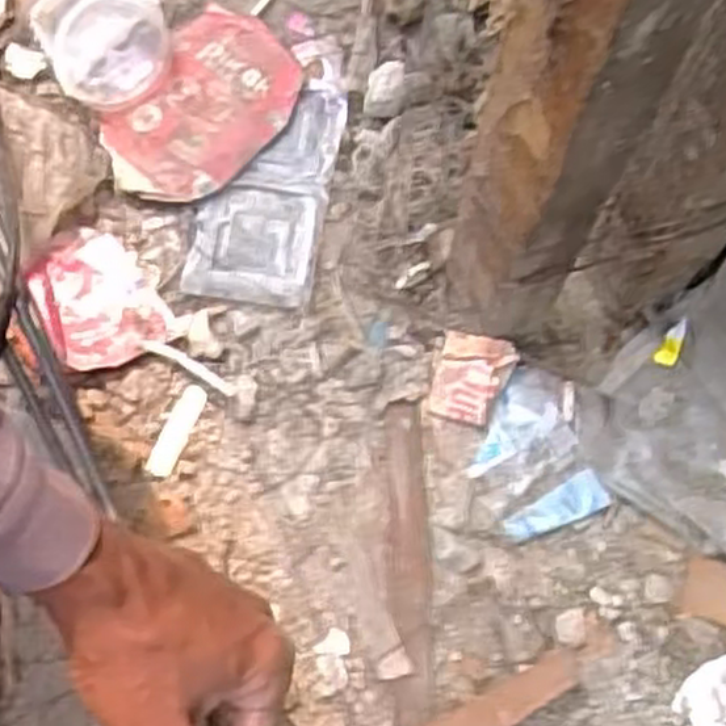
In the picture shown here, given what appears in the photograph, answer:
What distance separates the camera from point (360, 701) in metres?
0.558

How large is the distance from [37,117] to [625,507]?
429 millimetres

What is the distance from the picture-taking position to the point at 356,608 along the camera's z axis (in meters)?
0.577

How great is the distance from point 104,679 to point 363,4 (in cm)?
48.8

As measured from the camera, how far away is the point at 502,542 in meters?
0.603

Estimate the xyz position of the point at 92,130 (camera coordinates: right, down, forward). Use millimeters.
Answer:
(-172, -148, 653)

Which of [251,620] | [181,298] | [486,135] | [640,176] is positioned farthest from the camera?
[181,298]

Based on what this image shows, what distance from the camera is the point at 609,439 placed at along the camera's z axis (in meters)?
0.623

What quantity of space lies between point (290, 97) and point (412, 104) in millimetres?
81

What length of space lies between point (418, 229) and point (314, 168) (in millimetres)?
79

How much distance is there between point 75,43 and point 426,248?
266mm

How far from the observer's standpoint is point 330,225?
2.138 feet

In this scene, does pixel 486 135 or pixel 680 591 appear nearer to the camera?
pixel 486 135

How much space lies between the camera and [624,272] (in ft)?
2.009

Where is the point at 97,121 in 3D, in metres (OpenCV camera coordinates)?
(-0.170, -0.154, 0.656)

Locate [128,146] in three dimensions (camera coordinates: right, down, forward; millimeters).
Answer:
(-150, -138, 654)

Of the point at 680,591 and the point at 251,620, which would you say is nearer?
the point at 251,620

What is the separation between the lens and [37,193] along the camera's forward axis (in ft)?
2.046

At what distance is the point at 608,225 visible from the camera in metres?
0.594

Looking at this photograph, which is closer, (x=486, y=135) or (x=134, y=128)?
(x=486, y=135)

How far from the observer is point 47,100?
2.172 ft

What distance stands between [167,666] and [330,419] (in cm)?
23.8

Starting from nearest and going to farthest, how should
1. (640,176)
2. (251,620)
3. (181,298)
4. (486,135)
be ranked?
(251,620), (486,135), (640,176), (181,298)
